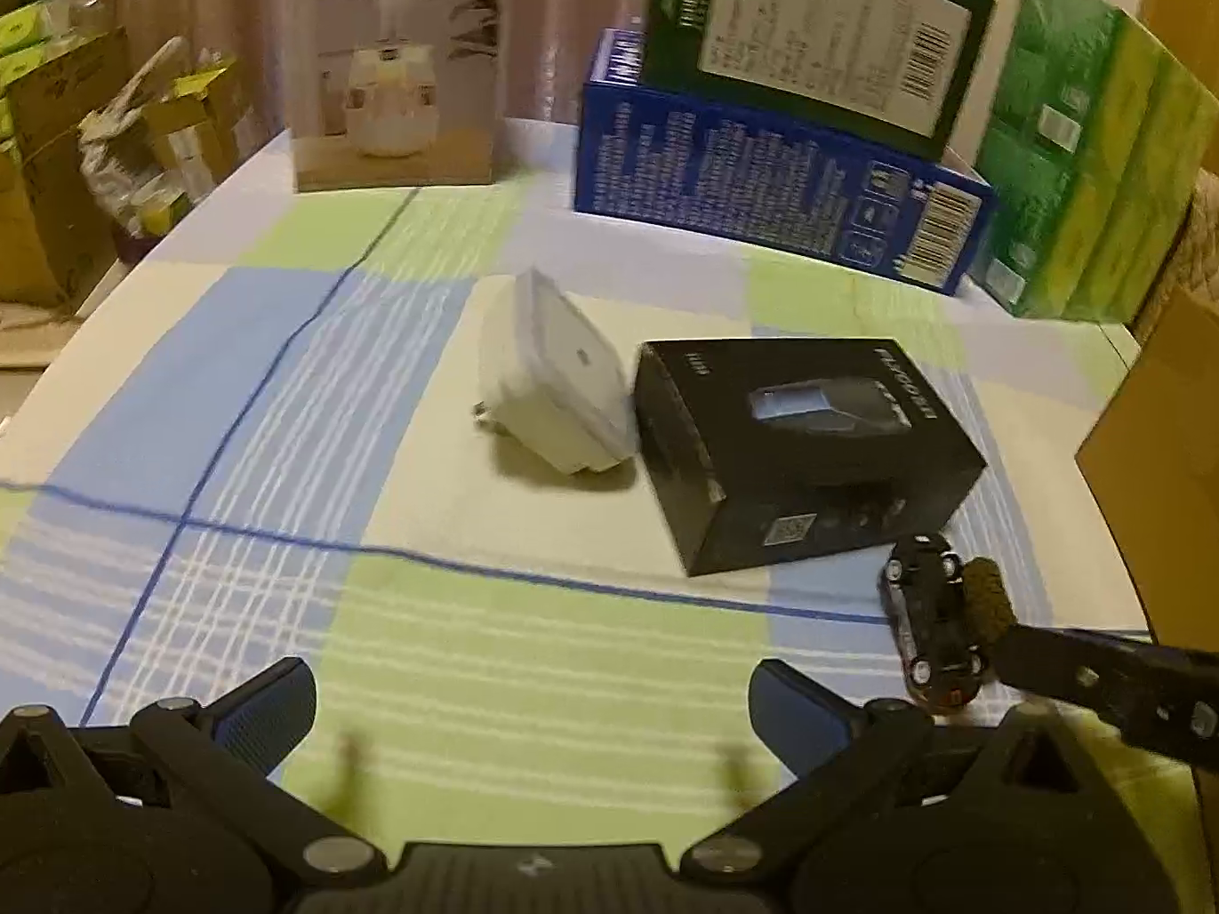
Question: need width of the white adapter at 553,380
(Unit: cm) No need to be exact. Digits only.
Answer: 7

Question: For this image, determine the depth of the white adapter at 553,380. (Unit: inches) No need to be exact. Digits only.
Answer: 8

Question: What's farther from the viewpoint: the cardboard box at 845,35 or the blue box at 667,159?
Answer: blue box

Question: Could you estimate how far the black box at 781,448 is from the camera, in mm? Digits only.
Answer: 209

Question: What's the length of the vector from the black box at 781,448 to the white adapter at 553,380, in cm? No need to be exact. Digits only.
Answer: 8

